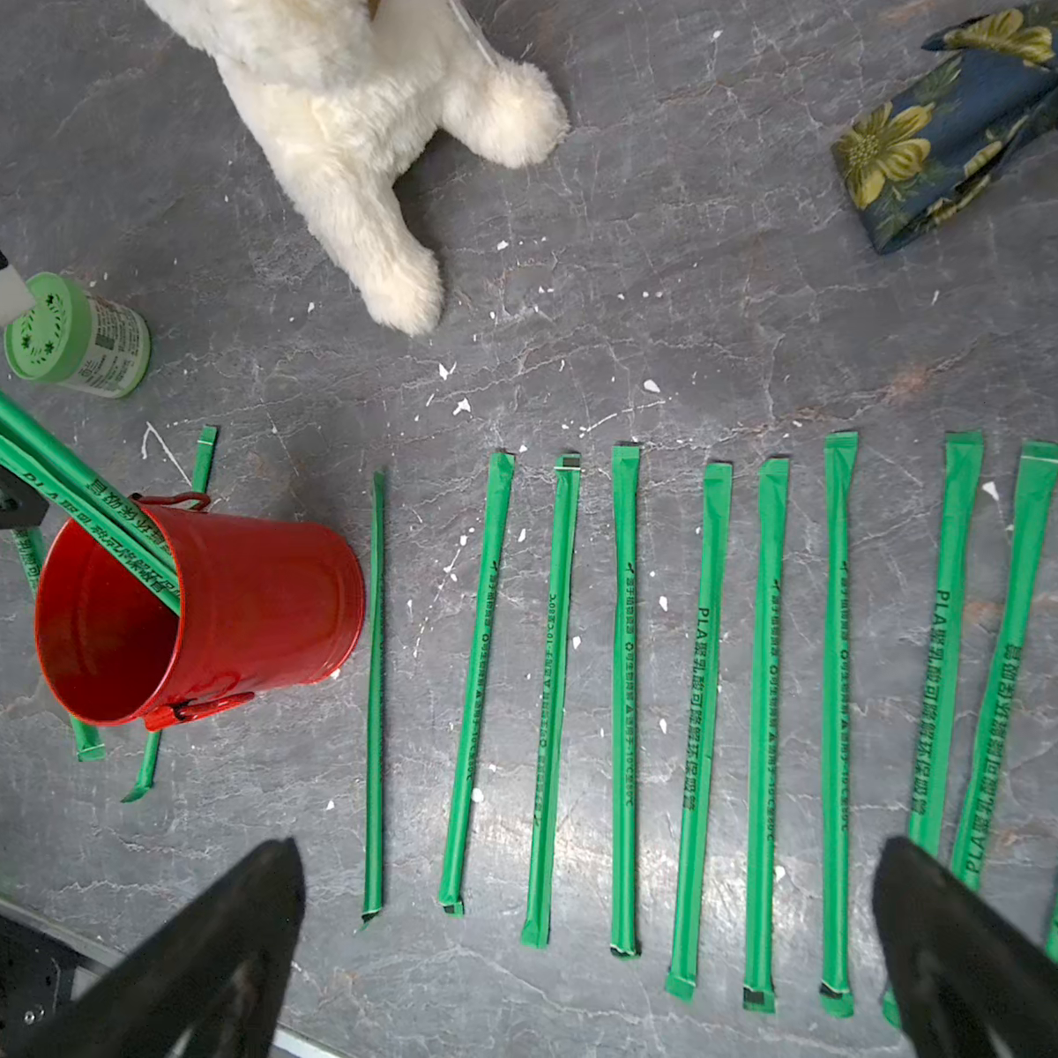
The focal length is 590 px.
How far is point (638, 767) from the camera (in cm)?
29.6
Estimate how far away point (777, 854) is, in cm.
27.4
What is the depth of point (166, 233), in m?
0.43
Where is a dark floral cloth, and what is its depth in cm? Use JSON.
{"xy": [1047, 63], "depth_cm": 23.1}
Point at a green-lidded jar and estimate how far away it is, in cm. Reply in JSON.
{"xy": [78, 343], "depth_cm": 38.1}
